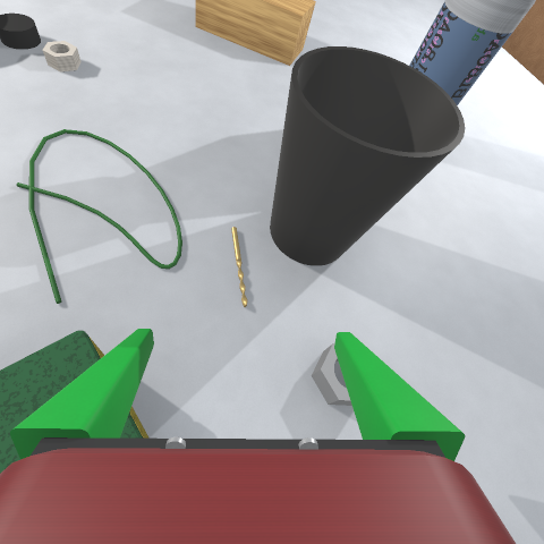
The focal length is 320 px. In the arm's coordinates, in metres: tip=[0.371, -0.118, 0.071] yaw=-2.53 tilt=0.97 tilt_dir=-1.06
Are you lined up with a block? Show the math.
Block: pixel (258, 24)
Where the gripper would land, going straight down: (232, 367)
Gap right in the image ≈ 0.012 m
Gap up in the image ≈ 0.378 m
Image right, in the arm's axes = (cos(yaw), sin(yaw)) = (cos(-2.53), sin(-2.53)) = (-0.819, -0.574)
Image up, in the arm's axes = (-sin(yaw), cos(yaw)) = (0.574, -0.819)
Move = gap right × image right + gap up × image up = 0.012 × (-0.819, -0.574) + 0.378 × (0.574, -0.819) = (0.207, -0.316) m
Goal = tip + move = (0.371, -0.118) + (0.207, -0.316) = (0.578, -0.434) m
Length of the move = √(0.207² + (-0.316)²) = 0.378 m
Lined up (within 0.02 m)? 0.378 ≥ 0.02, so no
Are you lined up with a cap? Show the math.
Cap: pixel (17, 31)
Where the gripper would land, going straight down: (232, 367)
Gap right in the image ≈ -0.214 m
Gap up in the image ≈ 0.294 m
Image right, in the arm's axes = (cos(yaw), sin(yaw)) = (cos(-2.53), sin(-2.53)) = (-0.819, -0.574)
Image up, in the arm's axes = (-sin(yaw), cos(yaw)) = (0.574, -0.819)
Move = gap right × image right + gap up × image up = -0.214 × (-0.819, -0.574) + 0.294 × (0.574, -0.819) = (0.344, -0.118) m
Goal = tip + move = (0.371, -0.118) + (0.344, -0.118) = (0.715, -0.236) m
Length of the move = √(0.344² + (-0.118)²) = 0.364 m
Lined up (within 0.02 m)? 0.364 ≥ 0.02, so no
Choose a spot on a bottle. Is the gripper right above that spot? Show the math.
Bottle: pixel (466, 41)
Where the gripper would land, going straight down: (232, 367)
Gap right in the image ≈ 0.164 m
Gap up in the image ≈ 0.234 m
Image right, in the arm's axes = (cos(yaw), sin(yaw)) = (cos(-2.53), sin(-2.53)) = (-0.819, -0.574)
Image up, in the arm's axes = (-sin(yaw), cos(yaw)) = (0.574, -0.819)
Move = gap right × image right + gap up × image up = 0.164 × (-0.819, -0.574) + 0.234 × (0.574, -0.819) = (0.000, -0.286) m
Goal = tip + move = (0.371, -0.118) + (0.000, -0.286) = (0.371, -0.404) m
Length of the move = √(0.000² + (-0.286)²) = 0.286 m
Lined up (within 0.02 m)? 0.286 ≥ 0.02, so no
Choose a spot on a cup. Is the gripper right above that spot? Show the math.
Cup: pixel (348, 169)
Where the gripper would land, going straight down: (232, 367)
Gap right in the image ≈ 0.040 m
Gap up in the image ≈ 0.068 m
Image right, in the arm's axes = (cos(yaw), sin(yaw)) = (cos(-2.53), sin(-2.53)) = (-0.819, -0.574)
Image up, in the arm's axes = (-sin(yaw), cos(yaw)) = (0.574, -0.819)
Move = gap right × image right + gap up × image up = 0.040 × (-0.819, -0.574) + 0.068 × (0.574, -0.819) = (0.006, -0.079) m
Goal = tip + move = (0.371, -0.118) + (0.006, -0.079) = (0.377, -0.197) m
Length of the move = √(0.006² + (-0.079)²) = 0.079 m
Lined up (within 0.02 m)? 0.079 ≥ 0.02, so no
